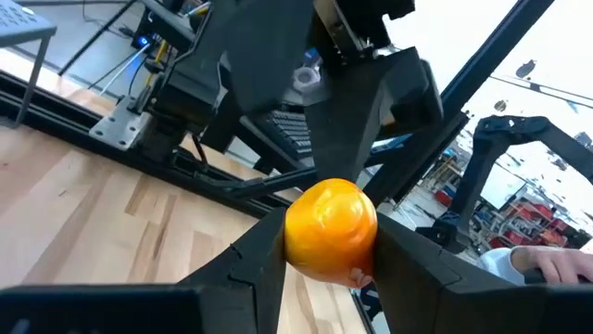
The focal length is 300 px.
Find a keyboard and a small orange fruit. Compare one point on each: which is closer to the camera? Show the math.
Keyboard: pixel (283, 124), depth ≈ 72.6 cm
Small orange fruit: pixel (330, 223), depth ≈ 8.3 cm
Comparison: 8.3 < 72.6
Closer to the camera: small orange fruit
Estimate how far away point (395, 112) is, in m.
0.19
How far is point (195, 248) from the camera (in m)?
0.37
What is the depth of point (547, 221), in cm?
391.7
